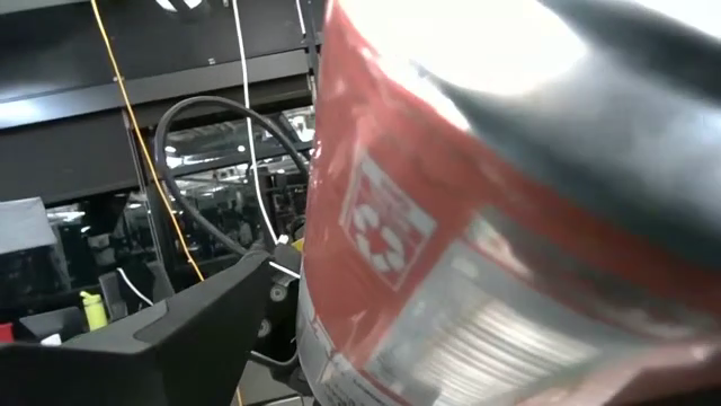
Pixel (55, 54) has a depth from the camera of 3.04 m.
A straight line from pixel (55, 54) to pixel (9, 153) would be 0.90 m long.
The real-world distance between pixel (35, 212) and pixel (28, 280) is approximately 0.48 m.
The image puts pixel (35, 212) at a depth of 2.61 m.
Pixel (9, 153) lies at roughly 2.87 m from the camera.
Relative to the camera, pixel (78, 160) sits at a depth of 2.94 m.
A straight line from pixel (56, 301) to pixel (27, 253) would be 0.45 m long.
